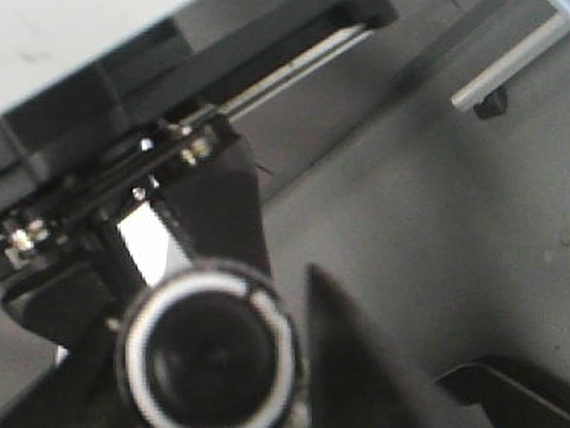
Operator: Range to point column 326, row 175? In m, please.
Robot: 1.342 m.
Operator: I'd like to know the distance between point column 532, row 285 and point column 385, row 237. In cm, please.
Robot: 24.0 cm.
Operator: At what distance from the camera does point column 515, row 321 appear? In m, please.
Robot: 1.092 m.
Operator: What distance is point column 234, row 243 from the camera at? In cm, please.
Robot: 17.3 cm.
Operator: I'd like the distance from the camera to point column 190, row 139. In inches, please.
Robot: 6.4 in.
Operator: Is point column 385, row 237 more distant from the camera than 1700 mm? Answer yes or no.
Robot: No.
